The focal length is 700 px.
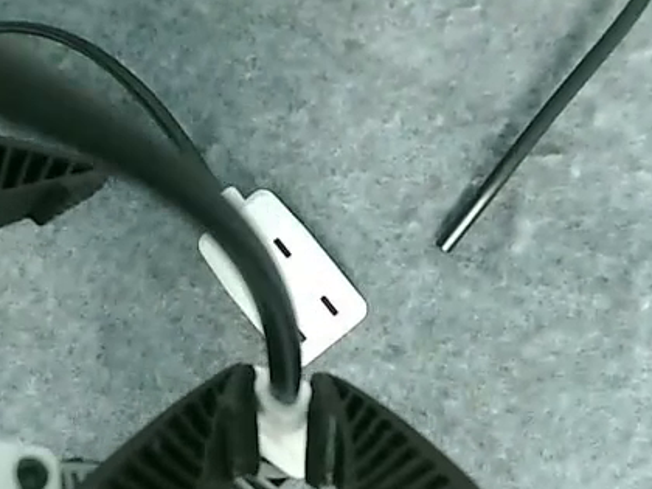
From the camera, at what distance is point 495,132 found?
0.707 ft

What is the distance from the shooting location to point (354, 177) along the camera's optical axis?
0.717 ft

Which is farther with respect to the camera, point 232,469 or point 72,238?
point 72,238

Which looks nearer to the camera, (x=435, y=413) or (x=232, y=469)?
(x=232, y=469)

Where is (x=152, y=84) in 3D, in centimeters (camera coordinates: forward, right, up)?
(22.5, -5.5, 5.1)

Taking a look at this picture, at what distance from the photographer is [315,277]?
203mm

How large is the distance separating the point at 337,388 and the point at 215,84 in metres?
0.133

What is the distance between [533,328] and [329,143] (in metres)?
0.084

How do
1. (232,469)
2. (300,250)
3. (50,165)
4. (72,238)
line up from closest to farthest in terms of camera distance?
(232,469) < (50,165) < (300,250) < (72,238)

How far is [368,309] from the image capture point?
0.218 m

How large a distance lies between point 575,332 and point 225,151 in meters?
0.121

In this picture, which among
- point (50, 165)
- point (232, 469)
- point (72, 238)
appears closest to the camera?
point (232, 469)

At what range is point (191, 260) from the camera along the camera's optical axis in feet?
0.739

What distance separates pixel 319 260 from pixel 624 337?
94 mm

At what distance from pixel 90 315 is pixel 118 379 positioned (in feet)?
0.075

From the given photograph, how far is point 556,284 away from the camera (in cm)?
21.1

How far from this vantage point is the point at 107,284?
22.8 centimetres

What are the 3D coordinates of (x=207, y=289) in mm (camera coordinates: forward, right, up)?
(226, -38, -15)

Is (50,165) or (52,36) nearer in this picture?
(50,165)

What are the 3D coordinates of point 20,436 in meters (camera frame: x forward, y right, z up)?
(0.231, -0.100, -0.063)

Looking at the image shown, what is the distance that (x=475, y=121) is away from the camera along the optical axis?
0.216 m

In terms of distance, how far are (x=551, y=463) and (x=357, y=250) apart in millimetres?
87

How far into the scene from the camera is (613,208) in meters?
0.211
